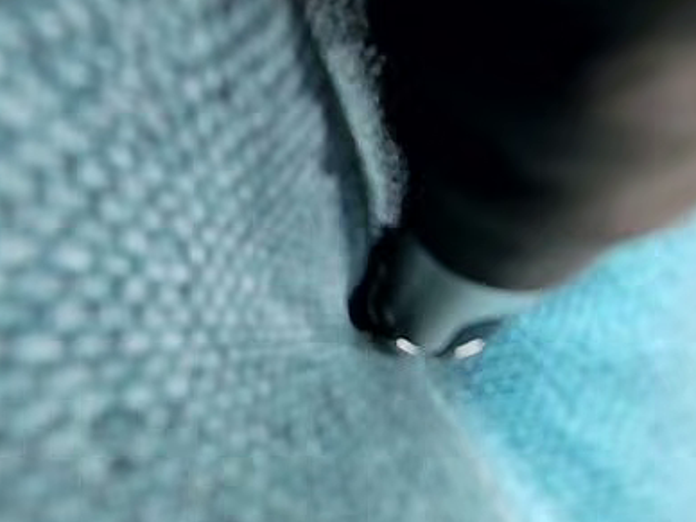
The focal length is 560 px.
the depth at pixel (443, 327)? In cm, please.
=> About 9.4 cm from the camera.
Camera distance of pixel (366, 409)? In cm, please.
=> It's 7.4 cm away.
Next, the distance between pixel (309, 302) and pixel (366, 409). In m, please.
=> I get 0.016 m.
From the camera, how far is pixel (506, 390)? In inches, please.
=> Looks like 4.0 in.
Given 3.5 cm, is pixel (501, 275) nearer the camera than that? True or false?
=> False
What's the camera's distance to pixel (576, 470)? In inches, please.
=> Approximately 4.1 in.
